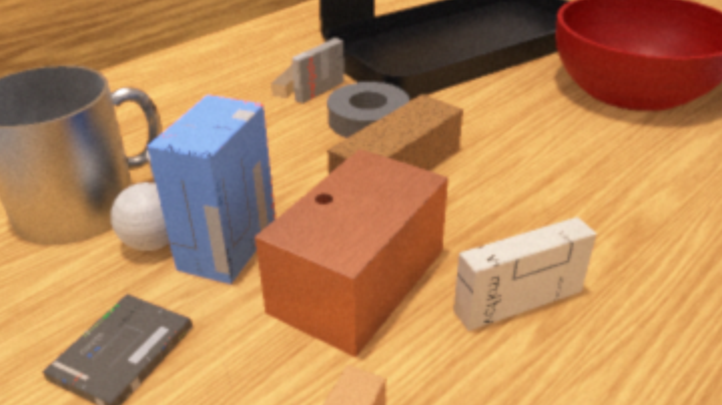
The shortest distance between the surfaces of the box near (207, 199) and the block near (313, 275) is 32 millimeters.
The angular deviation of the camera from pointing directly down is 54°.
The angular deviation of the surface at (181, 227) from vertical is 0°.
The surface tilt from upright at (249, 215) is 0°.
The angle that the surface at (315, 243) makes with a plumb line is 90°.
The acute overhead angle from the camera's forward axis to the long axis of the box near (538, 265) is 67°.
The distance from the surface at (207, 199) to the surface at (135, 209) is 62 millimeters.
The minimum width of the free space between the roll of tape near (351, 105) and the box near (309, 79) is 29 millimeters.
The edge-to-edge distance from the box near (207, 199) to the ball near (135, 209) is 8 millimeters.
